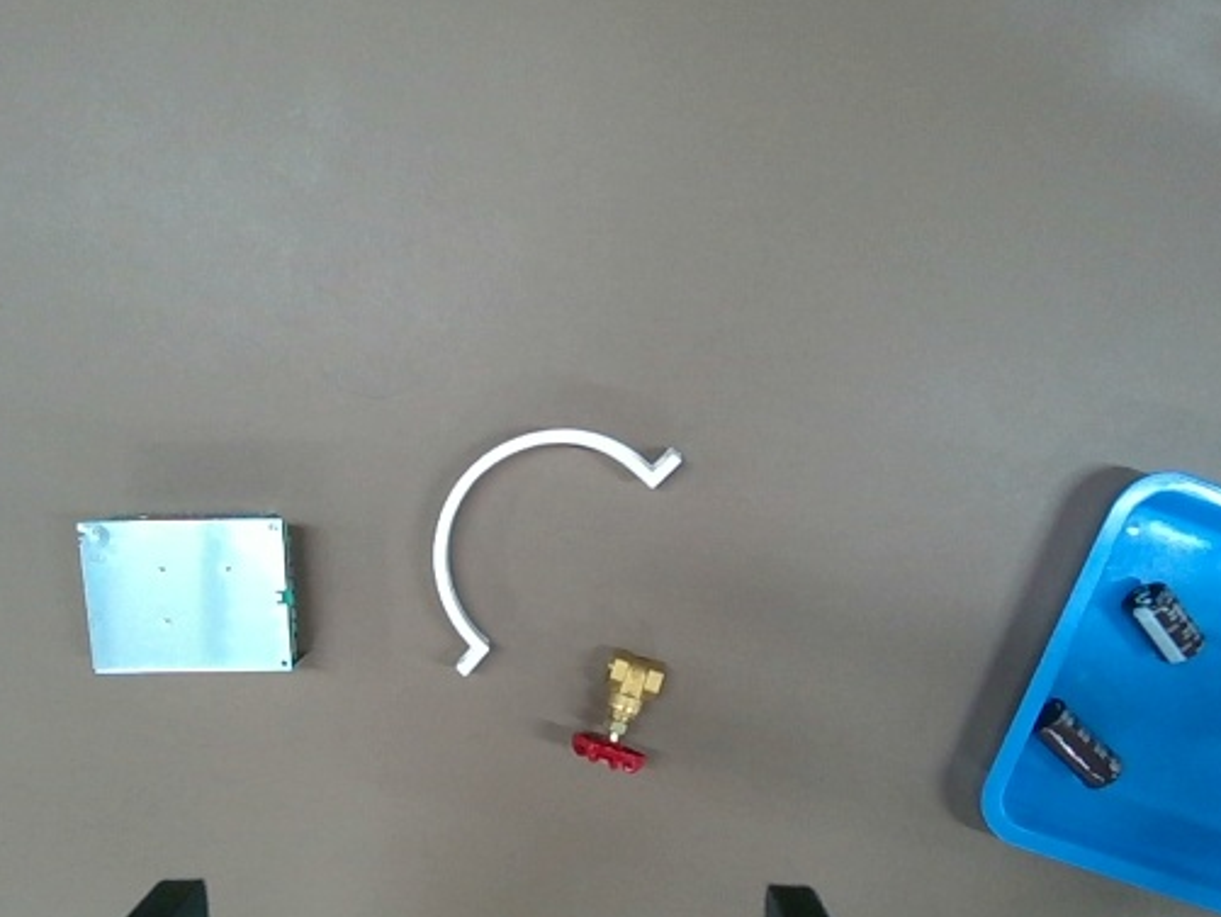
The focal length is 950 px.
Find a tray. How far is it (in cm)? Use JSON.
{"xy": [1200, 728], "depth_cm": 64.1}
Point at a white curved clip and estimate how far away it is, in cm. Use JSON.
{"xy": [563, 436], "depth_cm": 60.2}
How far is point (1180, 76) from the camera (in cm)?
56.6
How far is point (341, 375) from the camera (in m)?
0.60
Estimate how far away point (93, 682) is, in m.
0.64
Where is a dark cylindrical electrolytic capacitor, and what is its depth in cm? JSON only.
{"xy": [1076, 745], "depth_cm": 62.0}
